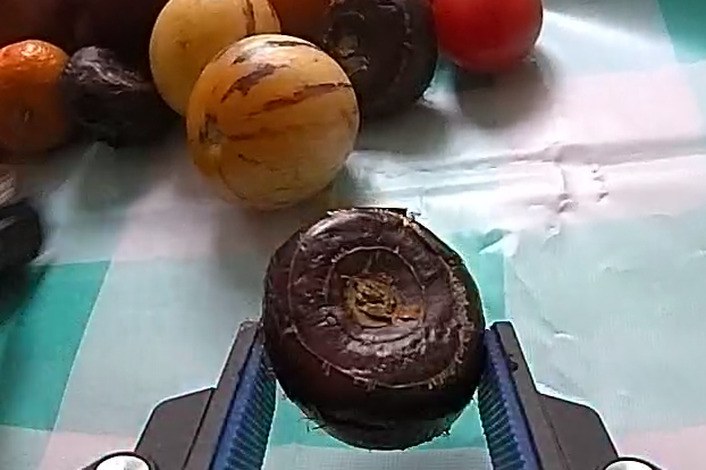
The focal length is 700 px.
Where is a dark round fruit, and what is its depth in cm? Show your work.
Location: (375, 318)
Edge pixels: (262, 321), (482, 336)
Apparent span = √((482 - 262)² + (336 - 321)²) = 221 px
Physical span ≈ 3.6 cm
Distance from the camera = focal length × physical span / apparent span = 700 × 3.6 / 221 = 11.4 cm
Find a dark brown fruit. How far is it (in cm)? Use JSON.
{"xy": [381, 25], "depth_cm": 20.1}
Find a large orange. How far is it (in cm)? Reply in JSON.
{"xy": [22, 108], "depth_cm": 22.7}
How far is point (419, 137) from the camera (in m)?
0.204
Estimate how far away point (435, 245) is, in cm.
12.2
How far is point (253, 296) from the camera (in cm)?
17.7
